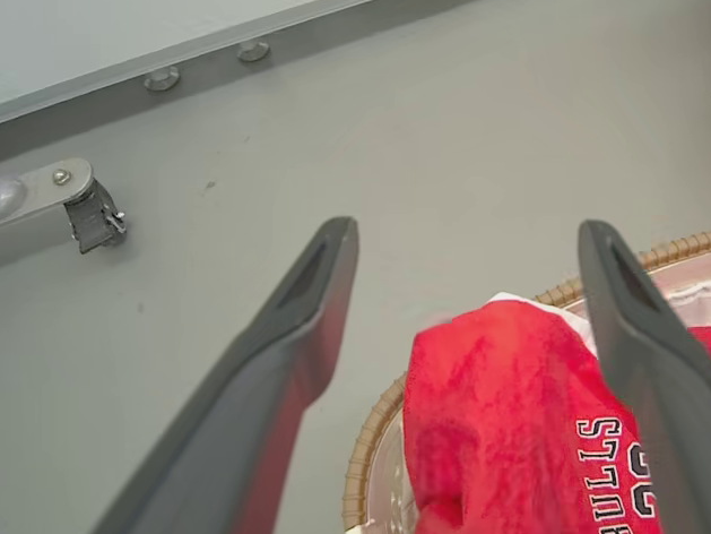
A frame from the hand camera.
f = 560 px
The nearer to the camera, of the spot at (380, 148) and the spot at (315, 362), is the spot at (315, 362).
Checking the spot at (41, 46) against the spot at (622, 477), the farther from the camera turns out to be the spot at (41, 46).
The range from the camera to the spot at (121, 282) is 54.2 cm.
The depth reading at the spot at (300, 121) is 58.7 cm.
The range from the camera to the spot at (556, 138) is 50.9 cm.
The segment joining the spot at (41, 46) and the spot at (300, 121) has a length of 23.8 cm.
